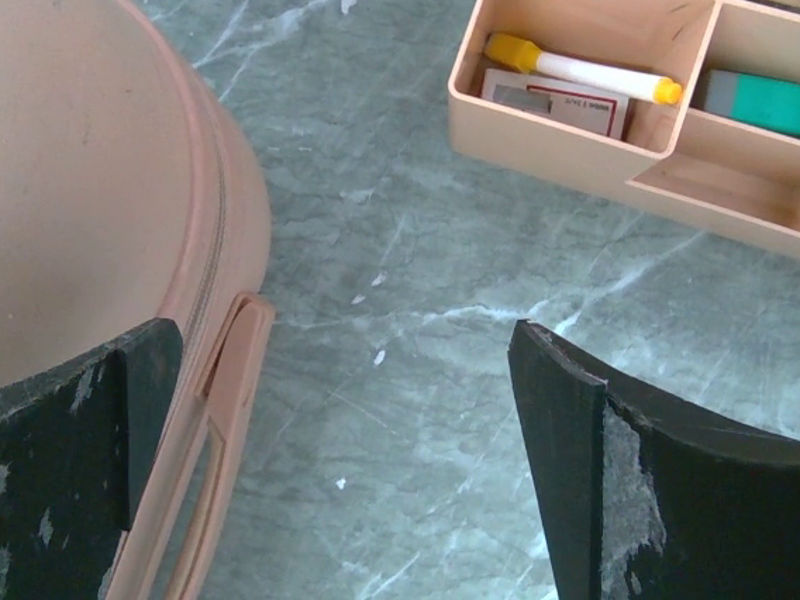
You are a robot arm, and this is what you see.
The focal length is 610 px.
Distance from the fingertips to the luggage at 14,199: 7.8 cm.
